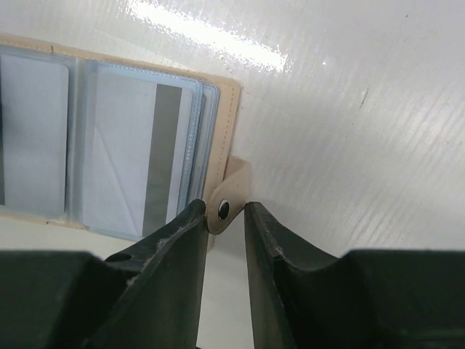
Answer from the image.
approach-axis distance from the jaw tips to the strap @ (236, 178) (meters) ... 0.01
